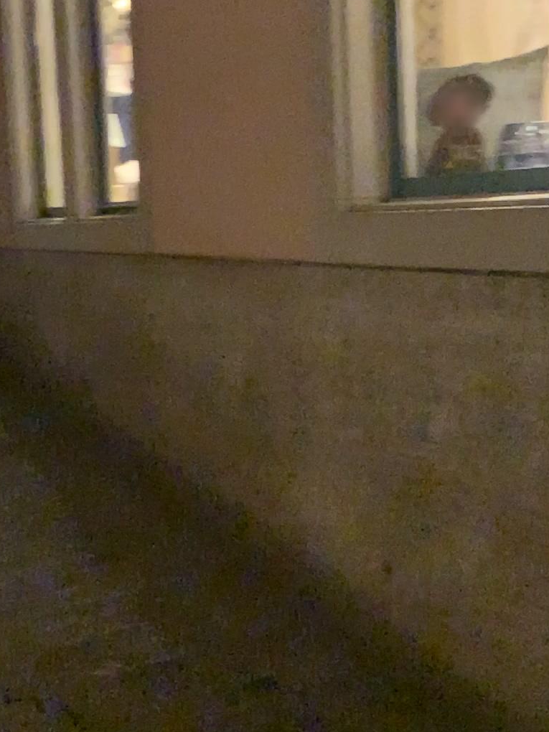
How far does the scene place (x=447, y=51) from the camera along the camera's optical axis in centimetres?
314

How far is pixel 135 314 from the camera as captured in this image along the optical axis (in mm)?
4468

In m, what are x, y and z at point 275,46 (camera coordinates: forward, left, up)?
(3.36, 0.00, 0.95)

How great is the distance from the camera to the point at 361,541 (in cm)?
304

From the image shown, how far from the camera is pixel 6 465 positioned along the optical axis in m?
4.55

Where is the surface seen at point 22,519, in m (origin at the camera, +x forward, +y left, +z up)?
(3.99, 0.86, -0.53)

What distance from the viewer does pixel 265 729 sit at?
267 centimetres

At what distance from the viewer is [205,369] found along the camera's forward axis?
3.93m

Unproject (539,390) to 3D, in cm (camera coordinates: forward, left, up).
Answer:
(237, -55, -5)

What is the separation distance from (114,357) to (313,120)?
188cm

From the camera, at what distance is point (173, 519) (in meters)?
3.97

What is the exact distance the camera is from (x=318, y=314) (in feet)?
10.5

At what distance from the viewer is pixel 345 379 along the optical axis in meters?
3.10

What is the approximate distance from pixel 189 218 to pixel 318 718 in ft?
6.31
